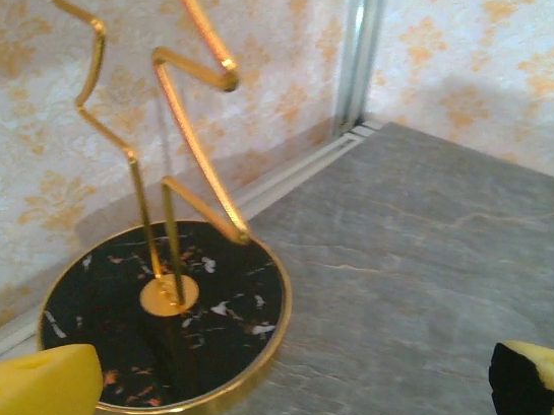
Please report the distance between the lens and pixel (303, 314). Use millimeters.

About 272mm.

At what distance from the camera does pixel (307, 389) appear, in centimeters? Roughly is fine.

Depth: 23cm.

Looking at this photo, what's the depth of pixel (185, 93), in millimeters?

Looks like 356mm.

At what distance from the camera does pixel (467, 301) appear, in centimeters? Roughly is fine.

It's 29cm away.

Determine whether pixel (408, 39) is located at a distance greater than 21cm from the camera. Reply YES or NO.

YES.

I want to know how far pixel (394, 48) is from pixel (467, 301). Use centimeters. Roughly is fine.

approx 35cm

